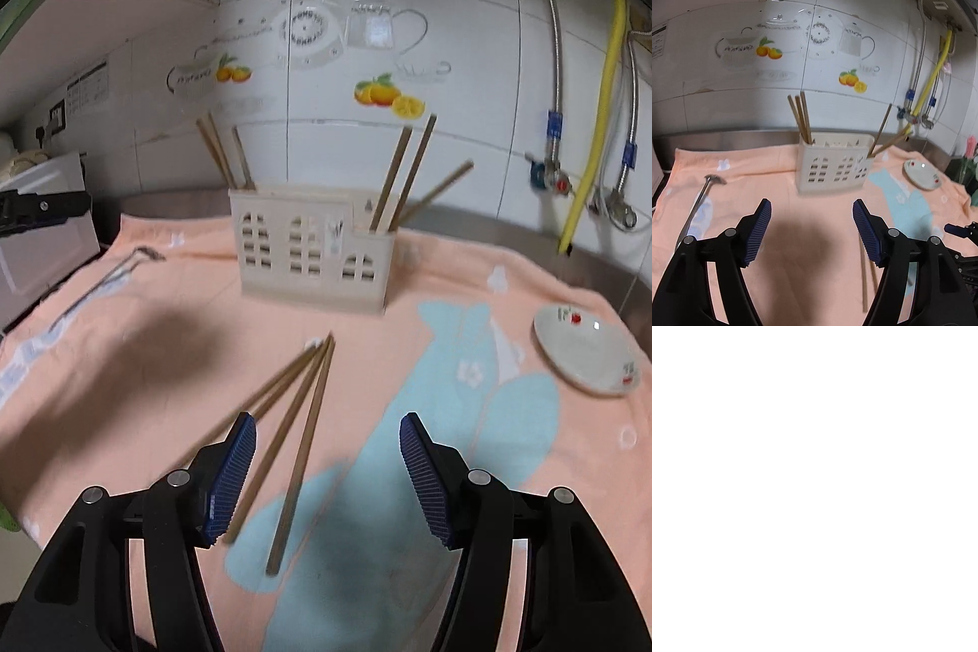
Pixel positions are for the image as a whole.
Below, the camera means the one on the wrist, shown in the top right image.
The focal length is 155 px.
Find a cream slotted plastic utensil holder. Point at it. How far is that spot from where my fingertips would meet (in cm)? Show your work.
Where the fingertips would meet: pixel (811, 202), depth: about 13.1 cm
Cream slotted plastic utensil holder: pixel (834, 163), depth: about 32.9 cm
Ahead = object depth - fingertip depth = 32.9 - 13.1 = 19.8 cm
Right of the fingertips: about 4.9 cm
Down from the fingertips: about -3.2 cm
Total distance = sqrt(ahead^2 + right^2 + down^2) = sqrt(19.8^2 + 4.9^2 + (-3.2)^2) = 20.6 cm
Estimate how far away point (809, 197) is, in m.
0.371
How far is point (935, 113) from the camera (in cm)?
54.3
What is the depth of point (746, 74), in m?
0.311
